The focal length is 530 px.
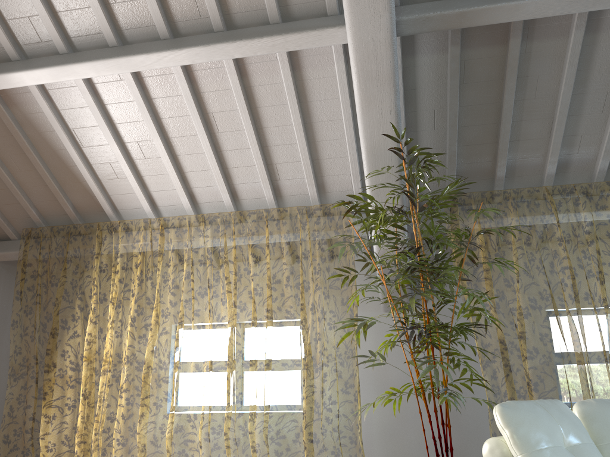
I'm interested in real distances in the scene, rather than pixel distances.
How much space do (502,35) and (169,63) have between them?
2467 mm

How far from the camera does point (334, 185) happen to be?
504 centimetres

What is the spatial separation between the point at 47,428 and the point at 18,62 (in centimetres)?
2038

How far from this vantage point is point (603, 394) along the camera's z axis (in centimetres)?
878

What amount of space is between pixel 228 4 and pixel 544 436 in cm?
338

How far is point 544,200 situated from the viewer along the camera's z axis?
9977 mm

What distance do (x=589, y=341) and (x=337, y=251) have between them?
5.47m

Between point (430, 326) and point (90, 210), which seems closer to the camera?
point (430, 326)

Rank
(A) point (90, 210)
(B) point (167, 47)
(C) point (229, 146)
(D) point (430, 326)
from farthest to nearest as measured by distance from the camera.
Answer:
(A) point (90, 210) → (C) point (229, 146) → (B) point (167, 47) → (D) point (430, 326)

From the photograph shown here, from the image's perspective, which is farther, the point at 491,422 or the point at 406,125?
the point at 491,422

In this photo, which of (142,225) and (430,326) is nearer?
(430,326)

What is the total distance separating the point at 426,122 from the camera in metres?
4.46

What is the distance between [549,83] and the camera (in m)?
4.13

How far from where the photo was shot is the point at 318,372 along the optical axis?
11390 millimetres

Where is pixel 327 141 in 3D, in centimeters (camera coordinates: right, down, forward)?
(20, -77, 467)

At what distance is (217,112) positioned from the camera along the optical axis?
14.9 ft

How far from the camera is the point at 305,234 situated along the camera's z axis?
40.1ft

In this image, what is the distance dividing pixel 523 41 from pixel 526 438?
296 centimetres

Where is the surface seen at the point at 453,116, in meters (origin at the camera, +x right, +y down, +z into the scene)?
(1.21, -0.92, 4.33)

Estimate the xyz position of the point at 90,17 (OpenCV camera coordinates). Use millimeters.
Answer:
(-1620, -1597, 3996)

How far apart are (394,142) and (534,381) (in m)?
7.11

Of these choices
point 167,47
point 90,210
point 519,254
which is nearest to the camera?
point 167,47

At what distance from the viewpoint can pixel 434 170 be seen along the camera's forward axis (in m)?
4.83
